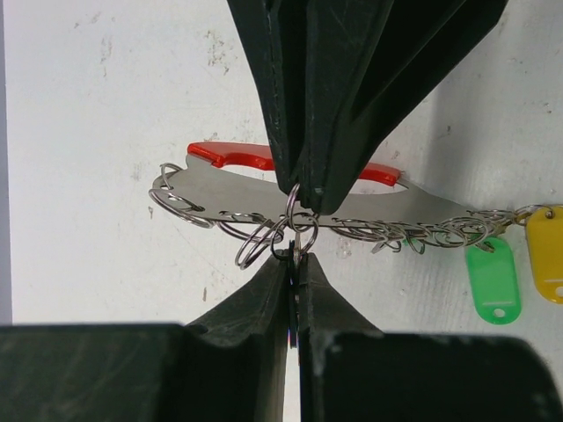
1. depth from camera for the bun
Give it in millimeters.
No bun in view.
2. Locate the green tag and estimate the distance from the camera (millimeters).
<493, 281>, 181 mm
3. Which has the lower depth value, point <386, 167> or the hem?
No hem in this image.
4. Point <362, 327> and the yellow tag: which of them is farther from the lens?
The yellow tag.
